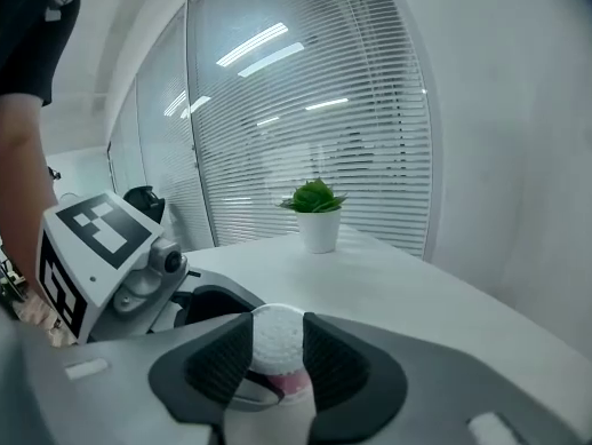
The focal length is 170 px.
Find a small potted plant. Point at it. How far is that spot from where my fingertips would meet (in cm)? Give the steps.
Where the fingertips would meet: at (267, 308), depth: about 10.7 cm
Small potted plant: at (314, 203), depth: about 34.9 cm
Ahead = object depth - fingertip depth = 34.9 - 10.7 = 24.2 cm
Right of the fingertips: about 8.3 cm
Down from the fingertips: about -10.3 cm
Distance = sqrt(ahead^2 + right^2 + down^2) = sqrt(24.2^2 + 8.3^2 + (-10.3)^2) = 27.6 cm
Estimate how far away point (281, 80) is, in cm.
56.3
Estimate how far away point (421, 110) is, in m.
0.357
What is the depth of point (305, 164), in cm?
63.1
